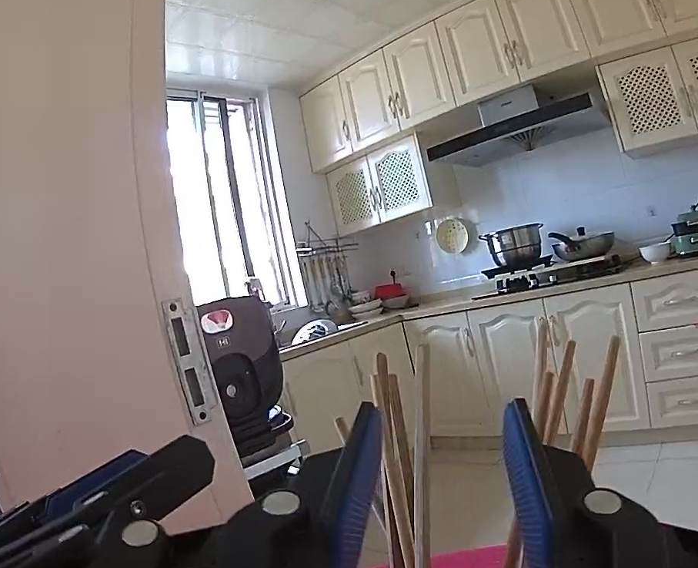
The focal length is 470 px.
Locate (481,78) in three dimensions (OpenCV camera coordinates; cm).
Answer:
(63.7, -105.1, 220.6)

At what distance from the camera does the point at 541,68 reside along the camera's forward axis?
77.84 inches

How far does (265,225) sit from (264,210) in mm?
93

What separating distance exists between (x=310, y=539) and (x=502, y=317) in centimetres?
220.9

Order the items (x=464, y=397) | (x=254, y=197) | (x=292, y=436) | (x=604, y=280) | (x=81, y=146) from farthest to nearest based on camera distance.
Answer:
(x=254, y=197) > (x=464, y=397) > (x=604, y=280) > (x=292, y=436) > (x=81, y=146)

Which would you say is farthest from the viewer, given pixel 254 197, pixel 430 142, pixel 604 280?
pixel 254 197

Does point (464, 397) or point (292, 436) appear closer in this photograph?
point (292, 436)

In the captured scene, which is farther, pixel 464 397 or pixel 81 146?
pixel 464 397

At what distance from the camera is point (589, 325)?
1.861m

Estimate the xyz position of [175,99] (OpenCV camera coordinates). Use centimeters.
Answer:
(-110.2, -110.1, 263.4)

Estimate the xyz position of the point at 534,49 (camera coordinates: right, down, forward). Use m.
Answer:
(0.846, -1.146, 1.980)

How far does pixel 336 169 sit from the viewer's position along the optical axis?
10.196 ft

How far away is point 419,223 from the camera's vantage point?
3.012 meters

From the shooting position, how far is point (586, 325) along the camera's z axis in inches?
73.72

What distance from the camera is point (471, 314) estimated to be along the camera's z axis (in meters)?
2.278

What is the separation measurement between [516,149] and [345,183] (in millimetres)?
1148

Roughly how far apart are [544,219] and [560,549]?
102.15 inches

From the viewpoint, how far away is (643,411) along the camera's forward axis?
1729 millimetres

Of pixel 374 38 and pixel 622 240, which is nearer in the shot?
pixel 622 240

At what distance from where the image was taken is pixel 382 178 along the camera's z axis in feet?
9.378

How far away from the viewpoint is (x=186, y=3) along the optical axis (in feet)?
6.022

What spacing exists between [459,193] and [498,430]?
4.587 feet

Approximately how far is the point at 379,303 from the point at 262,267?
2.510 feet
